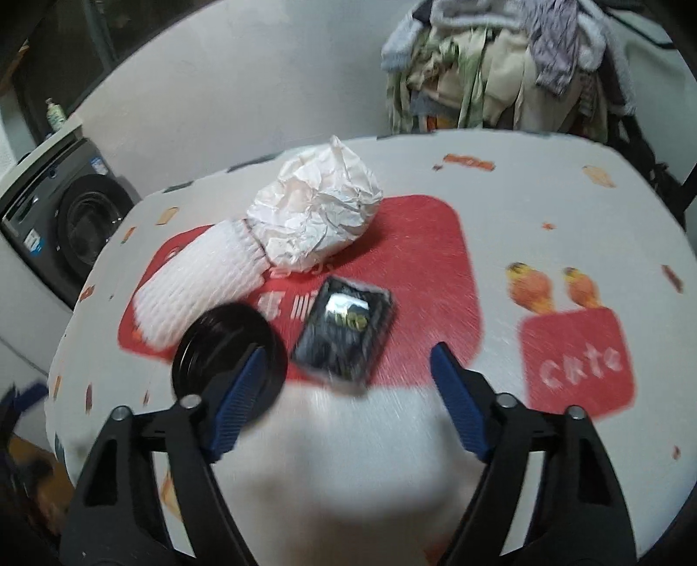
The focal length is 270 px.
(1) After turning the image a quarter turn clockwise, would the black round lid seen at column 218, row 344 sit below or above the black packet seen at column 344, row 331?
[A] below
[B] above
Solution: [B] above
(2) On the horizontal interval spanning the centers of the black packet seen at column 344, row 331 and the black round lid seen at column 218, row 344, which end, right or left, is the black packet seen at column 344, row 331 at?
[A] right
[B] left
Solution: [A] right
(3) Swinging the camera to the left, is the white foam sleeve seen at column 196, row 283 lost from view earlier or later than the middle of the current shot?
[A] later
[B] earlier
Solution: [A] later
